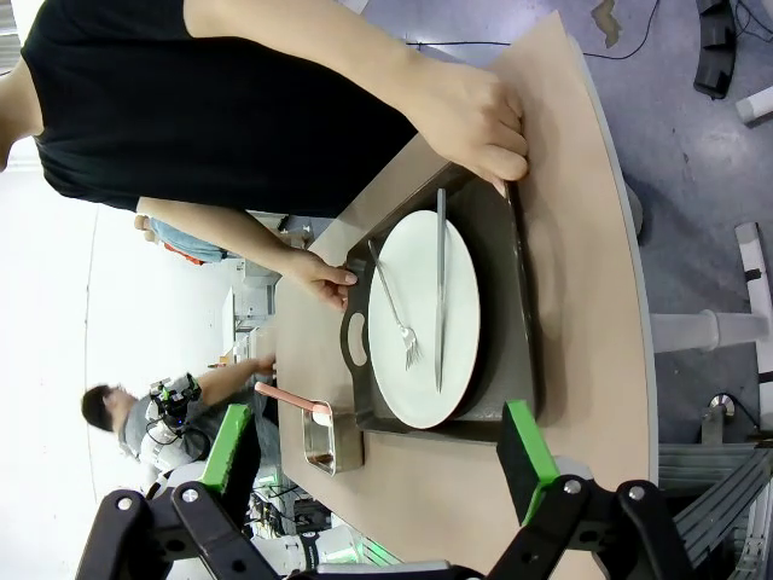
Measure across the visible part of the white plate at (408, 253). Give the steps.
Physical span ≈ 25.3 cm
Edge pixels: (424, 210), (424, 428)
Span in pixels = 428 - 210 = 218 px
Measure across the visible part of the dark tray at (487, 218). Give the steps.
Physical span ≈ 29.6 cm
Edge pixels: (421, 189), (448, 439)
Span in pixels = sqrt((448 - 421)^2 + (439 - 189)^2) = 251 px
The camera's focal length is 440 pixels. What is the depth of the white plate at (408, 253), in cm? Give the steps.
Distance = focal length * physical span / span in pixels = 440 * 25.3 / 218 = 51.1 cm
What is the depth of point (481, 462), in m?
0.431
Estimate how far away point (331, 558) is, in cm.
102.6
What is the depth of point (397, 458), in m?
0.596
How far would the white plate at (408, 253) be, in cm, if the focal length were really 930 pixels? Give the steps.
Distance = focal length * physical span / span in pixels = 930 * 25.3 / 218 = 107.9 cm
